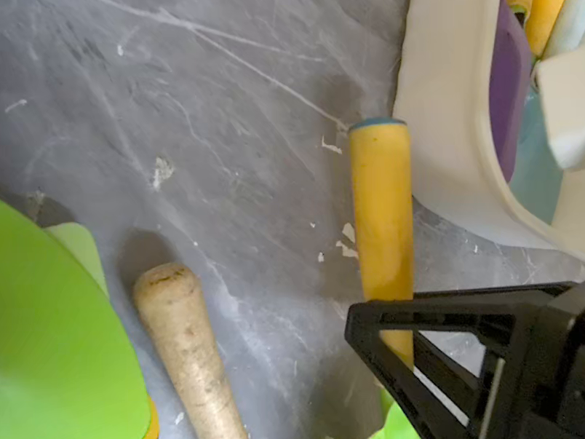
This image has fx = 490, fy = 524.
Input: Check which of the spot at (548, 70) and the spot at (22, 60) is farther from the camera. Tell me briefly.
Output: The spot at (22, 60) lies farther out.
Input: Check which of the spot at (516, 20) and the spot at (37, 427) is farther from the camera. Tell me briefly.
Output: The spot at (516, 20) lies farther out.
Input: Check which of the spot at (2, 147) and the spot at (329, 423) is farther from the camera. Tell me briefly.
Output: The spot at (329, 423) lies farther out.
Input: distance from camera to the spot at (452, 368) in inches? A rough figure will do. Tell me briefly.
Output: I'd estimate 8 inches.
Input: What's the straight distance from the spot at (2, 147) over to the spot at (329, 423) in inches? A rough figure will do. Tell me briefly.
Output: ~7 inches
